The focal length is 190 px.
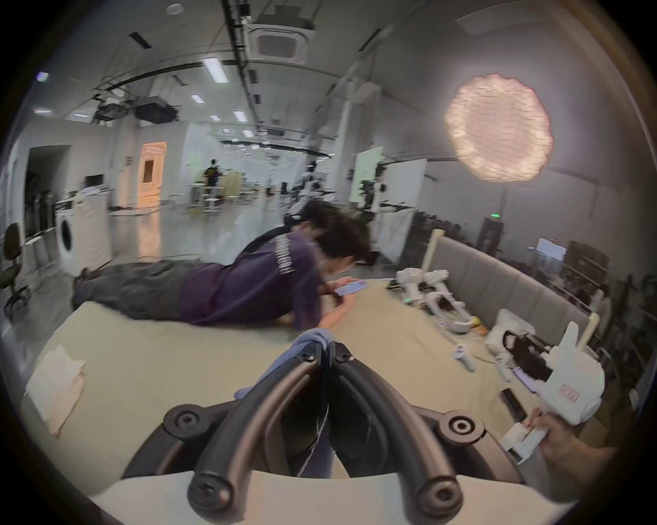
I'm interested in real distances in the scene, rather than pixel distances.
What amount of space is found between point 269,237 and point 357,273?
1.881 meters

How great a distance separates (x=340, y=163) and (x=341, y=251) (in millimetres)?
5533

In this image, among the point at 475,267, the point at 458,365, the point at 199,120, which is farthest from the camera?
the point at 199,120

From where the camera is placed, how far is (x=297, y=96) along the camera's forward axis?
5.167m

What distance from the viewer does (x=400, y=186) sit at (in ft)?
9.869

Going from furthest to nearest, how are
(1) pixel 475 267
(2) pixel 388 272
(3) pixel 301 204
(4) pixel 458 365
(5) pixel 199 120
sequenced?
(5) pixel 199 120 → (3) pixel 301 204 → (2) pixel 388 272 → (1) pixel 475 267 → (4) pixel 458 365

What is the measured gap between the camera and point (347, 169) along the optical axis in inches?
215.42

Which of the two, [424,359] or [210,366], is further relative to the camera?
[424,359]

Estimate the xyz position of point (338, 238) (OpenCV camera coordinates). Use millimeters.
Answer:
(37, -95, 725)

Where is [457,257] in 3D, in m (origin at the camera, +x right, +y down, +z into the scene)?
(0.798, -0.035, 1.039)

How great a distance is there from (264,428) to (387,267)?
3.125 metres

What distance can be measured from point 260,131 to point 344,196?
433.2 cm

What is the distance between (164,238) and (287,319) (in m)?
3.282

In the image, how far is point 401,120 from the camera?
570.4 centimetres

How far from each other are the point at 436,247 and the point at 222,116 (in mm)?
7755

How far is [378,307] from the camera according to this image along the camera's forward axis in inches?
35.33

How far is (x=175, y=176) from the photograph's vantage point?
4526 millimetres

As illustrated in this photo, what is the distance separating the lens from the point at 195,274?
0.579 metres

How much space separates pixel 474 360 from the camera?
0.579 m

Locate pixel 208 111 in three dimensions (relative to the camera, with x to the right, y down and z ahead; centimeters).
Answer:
(-407.6, -514.8, 434.7)

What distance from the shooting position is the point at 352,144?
5239mm

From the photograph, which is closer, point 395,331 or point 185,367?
point 185,367

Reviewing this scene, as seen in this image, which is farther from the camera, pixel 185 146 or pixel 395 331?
pixel 185 146
